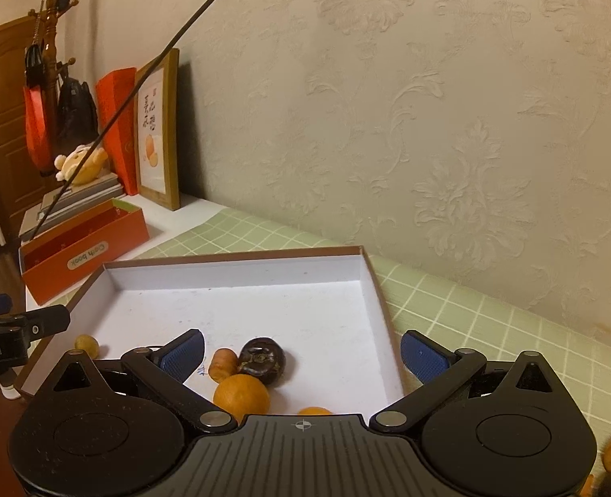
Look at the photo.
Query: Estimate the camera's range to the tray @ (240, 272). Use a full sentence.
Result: The z-distance from the camera to the tray @ (240, 272) is 0.335m.
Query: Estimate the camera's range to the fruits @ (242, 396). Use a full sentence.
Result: The z-distance from the camera to the fruits @ (242, 396) is 0.180m.
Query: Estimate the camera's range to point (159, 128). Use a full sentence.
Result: The z-distance from the camera to point (159, 128) is 0.560m.
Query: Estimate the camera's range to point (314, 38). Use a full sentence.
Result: The z-distance from the camera to point (314, 38) is 0.326m.
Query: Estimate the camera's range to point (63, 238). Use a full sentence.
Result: The z-distance from the camera to point (63, 238) is 0.467m.
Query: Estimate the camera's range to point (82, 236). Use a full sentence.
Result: The z-distance from the camera to point (82, 236) is 0.502m.
